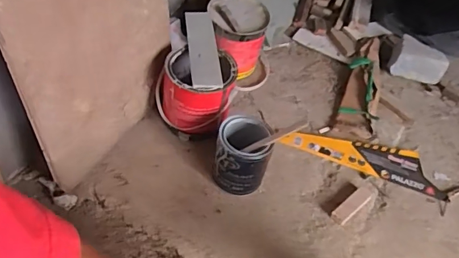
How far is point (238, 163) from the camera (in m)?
0.84
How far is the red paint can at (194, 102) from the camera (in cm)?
97.1
